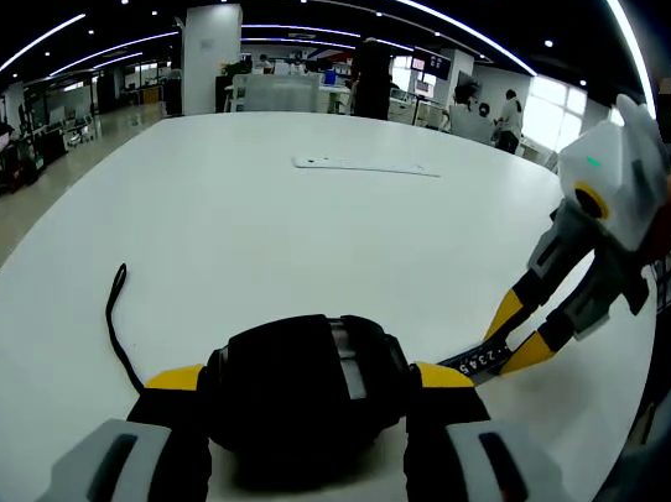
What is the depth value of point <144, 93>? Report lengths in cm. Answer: 378.1 centimetres.
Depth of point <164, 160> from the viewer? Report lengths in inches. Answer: 15.4 inches.
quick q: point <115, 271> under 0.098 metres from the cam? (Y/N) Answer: N.
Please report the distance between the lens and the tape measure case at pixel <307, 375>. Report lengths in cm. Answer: 7.7 centimetres.
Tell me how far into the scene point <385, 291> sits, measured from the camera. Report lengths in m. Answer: 0.215 metres.
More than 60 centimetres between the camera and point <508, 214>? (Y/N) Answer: N.
